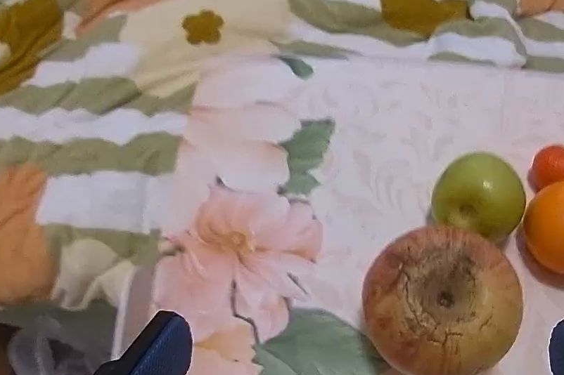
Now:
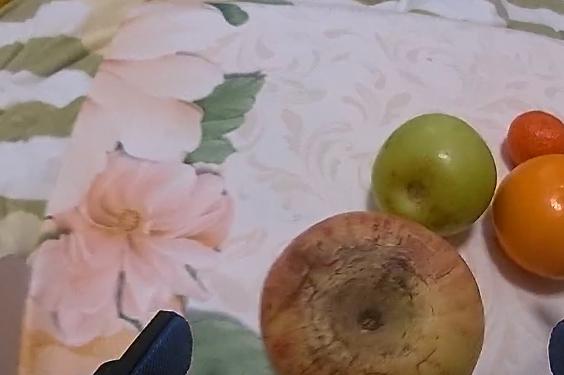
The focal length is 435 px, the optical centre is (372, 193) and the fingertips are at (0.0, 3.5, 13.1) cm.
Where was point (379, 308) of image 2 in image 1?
[451, 291]
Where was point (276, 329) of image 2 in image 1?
[381, 308]
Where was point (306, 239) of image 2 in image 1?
[397, 245]
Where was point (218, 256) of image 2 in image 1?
[314, 266]
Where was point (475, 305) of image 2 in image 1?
[516, 288]
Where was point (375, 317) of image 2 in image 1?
[449, 298]
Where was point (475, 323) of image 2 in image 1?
[517, 300]
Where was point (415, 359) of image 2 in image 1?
[479, 323]
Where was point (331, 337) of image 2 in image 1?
[421, 310]
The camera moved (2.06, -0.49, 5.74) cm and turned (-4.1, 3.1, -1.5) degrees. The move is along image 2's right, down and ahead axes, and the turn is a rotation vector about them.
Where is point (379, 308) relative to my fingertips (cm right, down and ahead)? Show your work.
Same point in image 1: (451, 291)
Lens distortion: small
Corrected for the turn = (451, 291) rotated by (4.1, -3.1, 1.5) degrees = (424, 260)
Parallax in y = 260 - 308 = -48 px
Pixels from centre = 260 - 193 = 67 px
Depth = (focal length · move down - pixels from centre · move ahead) / parallax = (435 · (-0.49) - 67 · 5.74) / (-48) = (-213.15 - 384.58) / (-48) = -597.73 / (-48) = 12.5 cm
Right of the camera = (x - centre x) · depth / focal length = (379 - 372) · 12.5 / 435 = 0.2 cm
Down from the camera = (y - centre y) · depth / focal length = (308 - 193) · 12.5 / 435 = 3.3 cm
From the fingertips = (right, down, depth) - fingertips = (0.2, 3.3, 12.5) - (0.0, 3.5, 13.1) = (0.2, -0.2, -0.6) cm
Is that point where the fingertips would close? yes
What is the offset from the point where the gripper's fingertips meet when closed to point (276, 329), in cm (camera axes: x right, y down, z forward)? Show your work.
Same point in image 1: (381, 308)
Lens distortion: small
Corrected for the turn = (381, 308) rotated by (4.1, -3.1, 1.5) degrees = (355, 275)
Parallax in x = 355 - 276 = 79 px
Pixels from centre = 355 - 372 = -17 px
Depth = (focal length · move right - pixels from centre · move ahead) / parallax = (435 · 2.06 - (-17) · 5.74) / 79 = (896.1 - (-97.58)) / 79 = 993.68 / 79 = 12.6 cm
Right of the camera ≈ -2.9 cm
Down from the camera ≈ 4.1 cm
From the fingertips = (right, down, depth) - fingertips = (-2.9, 4.1, 12.6) - (0.0, 3.5, 13.1) = (-2.9, 0.6, -0.5) cm
Is that point where the fingertips would close? maybe
